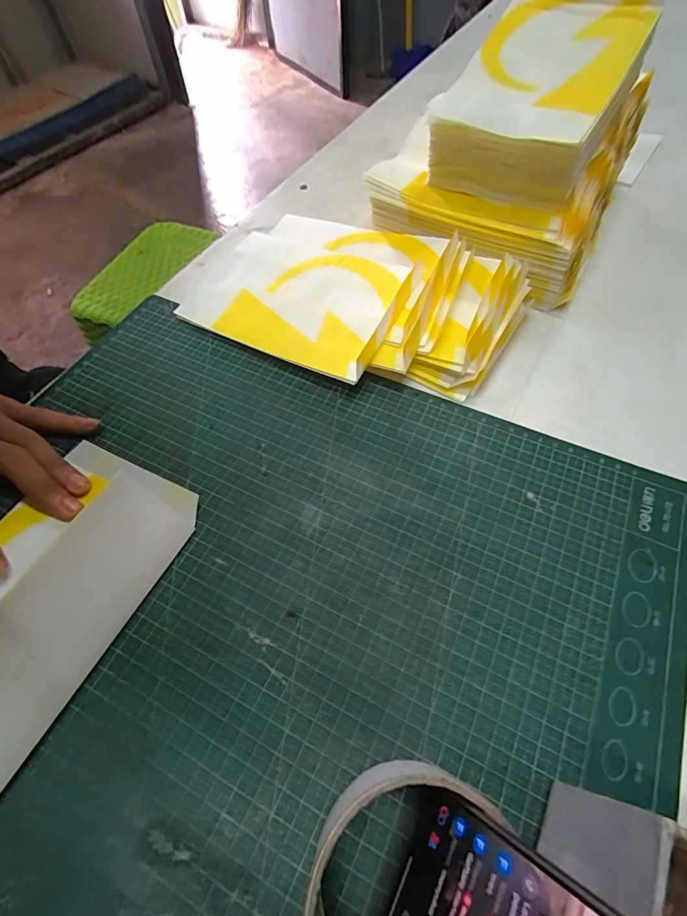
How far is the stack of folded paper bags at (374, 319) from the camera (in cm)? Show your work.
Opposite edges: (200, 281), (516, 328)
Real size: about 26.2 cm
Size in the image = sqrt((516 - 200)^2 + (328 - 281)^2) = 319 px
Focal length: about 410 px
Depth = focal length * real size / size in the image = 410 * 26.2 / 319 = 33.7 cm
